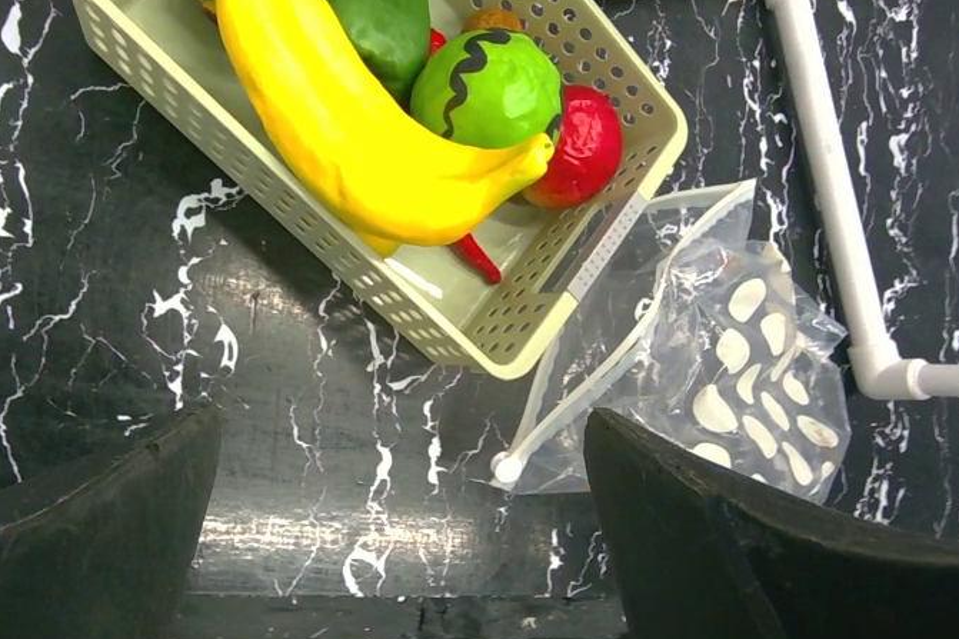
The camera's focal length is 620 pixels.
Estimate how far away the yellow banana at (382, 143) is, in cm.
26.7
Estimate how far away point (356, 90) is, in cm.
27.5
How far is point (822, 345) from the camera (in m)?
0.452
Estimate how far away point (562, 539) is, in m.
0.419
